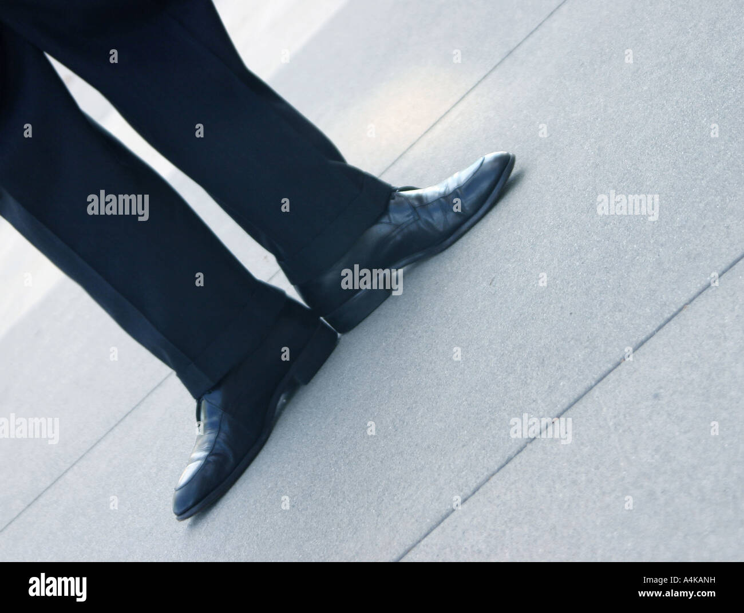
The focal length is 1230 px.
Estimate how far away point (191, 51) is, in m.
1.22
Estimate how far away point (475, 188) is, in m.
1.35
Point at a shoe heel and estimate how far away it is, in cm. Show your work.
Pixel: (357, 309)
Opposite edges: (331, 324), (391, 289)
Size in the image = sqrt((391 - 331)**2 + (324 - 289)**2) = 69 px
Real size ~ 7.7 cm
Depth = focal length * real size / size in the image = 1230 * 7.7 / 69 = 137.3 cm
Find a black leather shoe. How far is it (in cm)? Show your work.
Pixel: (408, 236)
Opposite edges: (314, 309), (512, 154)
Size in the image = sqrt((512 - 314)**2 + (309 - 154)**2) = 251 px
Real size ~ 27.7 cm
Depth = focal length * real size / size in the image = 1230 * 27.7 / 251 = 135.7 cm
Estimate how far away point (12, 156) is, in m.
1.19
